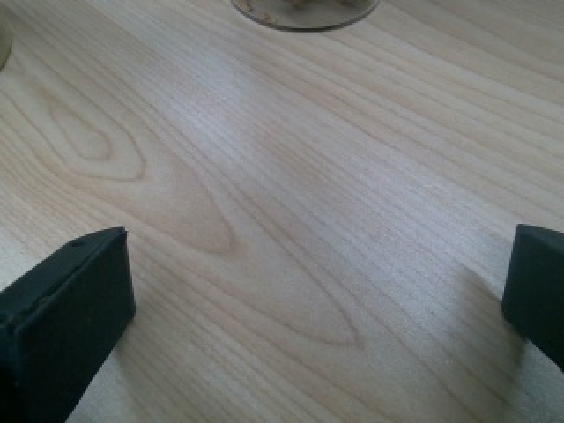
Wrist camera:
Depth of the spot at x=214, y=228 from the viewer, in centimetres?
10.5 centimetres
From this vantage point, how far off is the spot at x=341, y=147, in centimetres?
11.7 centimetres
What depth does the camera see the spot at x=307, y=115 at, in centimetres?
12.3 centimetres
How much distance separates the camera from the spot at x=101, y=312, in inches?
2.7 inches
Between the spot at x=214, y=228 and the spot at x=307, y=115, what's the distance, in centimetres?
4.8 centimetres
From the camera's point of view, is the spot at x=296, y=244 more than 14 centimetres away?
no
